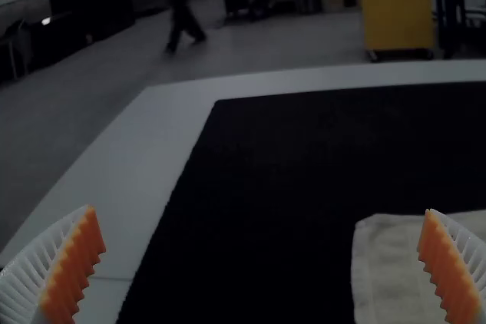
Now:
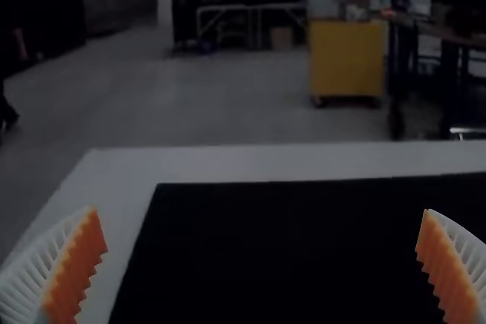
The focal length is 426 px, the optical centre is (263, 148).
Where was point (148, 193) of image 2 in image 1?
[206, 105]
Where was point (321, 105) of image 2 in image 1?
[376, 60]
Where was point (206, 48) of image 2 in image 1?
[258, 15]
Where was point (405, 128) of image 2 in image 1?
hidden
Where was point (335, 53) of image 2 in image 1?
[385, 7]
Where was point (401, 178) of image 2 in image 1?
[454, 80]
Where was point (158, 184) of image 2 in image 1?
[216, 97]
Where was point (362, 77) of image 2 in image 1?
[414, 30]
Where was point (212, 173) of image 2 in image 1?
[269, 86]
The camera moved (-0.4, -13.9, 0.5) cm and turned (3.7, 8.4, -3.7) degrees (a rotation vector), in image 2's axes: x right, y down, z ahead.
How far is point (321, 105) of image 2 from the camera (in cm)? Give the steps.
Match in image 1: (376, 60)
Lens distortion: too large to triangulate
Depth by eye ≈ 407.0 cm
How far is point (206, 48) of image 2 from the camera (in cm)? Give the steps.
Match in image 1: (258, 15)
Lens distortion: too large to triangulate
Depth by eye ≈ 647.6 cm
